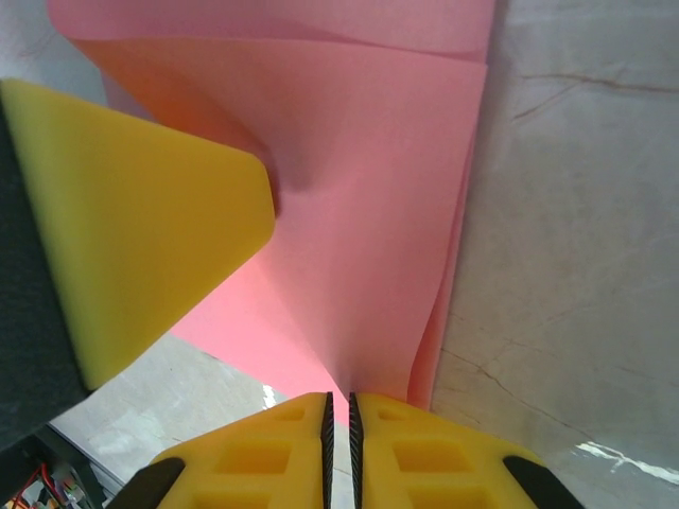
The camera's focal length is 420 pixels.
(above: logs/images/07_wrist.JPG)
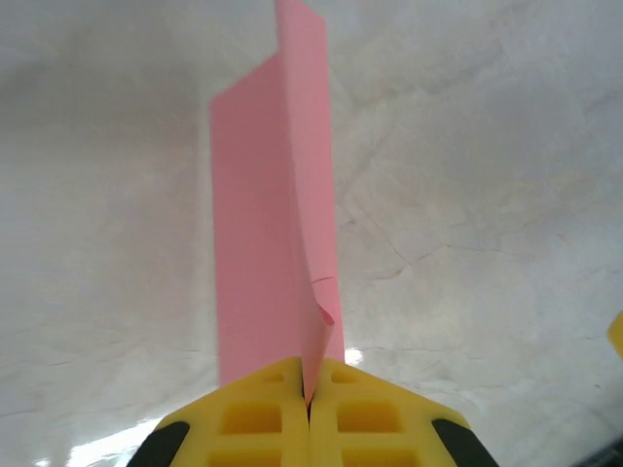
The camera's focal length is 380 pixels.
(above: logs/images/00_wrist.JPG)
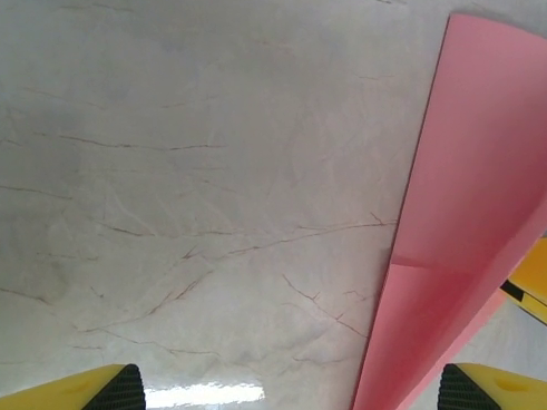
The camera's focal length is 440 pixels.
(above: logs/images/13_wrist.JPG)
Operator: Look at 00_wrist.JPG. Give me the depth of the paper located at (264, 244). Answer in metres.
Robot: 0.239
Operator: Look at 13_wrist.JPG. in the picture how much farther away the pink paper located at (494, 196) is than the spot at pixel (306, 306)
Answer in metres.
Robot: 0.043
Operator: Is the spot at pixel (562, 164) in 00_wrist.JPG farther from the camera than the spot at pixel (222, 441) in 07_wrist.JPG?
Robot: Yes.
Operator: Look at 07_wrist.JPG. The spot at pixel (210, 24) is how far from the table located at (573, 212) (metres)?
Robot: 0.071
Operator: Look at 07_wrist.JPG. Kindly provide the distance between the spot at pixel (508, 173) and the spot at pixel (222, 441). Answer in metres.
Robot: 0.062
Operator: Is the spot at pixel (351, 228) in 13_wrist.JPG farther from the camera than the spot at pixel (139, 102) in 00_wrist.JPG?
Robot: No.
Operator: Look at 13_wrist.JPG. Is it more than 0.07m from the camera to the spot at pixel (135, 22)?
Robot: Yes.
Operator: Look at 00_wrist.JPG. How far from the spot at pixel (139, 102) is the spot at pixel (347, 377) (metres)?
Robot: 0.195
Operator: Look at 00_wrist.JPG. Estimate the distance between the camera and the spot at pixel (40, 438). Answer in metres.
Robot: 0.198
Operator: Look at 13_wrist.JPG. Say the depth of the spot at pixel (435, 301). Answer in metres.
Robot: 0.184
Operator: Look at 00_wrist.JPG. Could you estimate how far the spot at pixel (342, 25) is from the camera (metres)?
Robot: 0.257
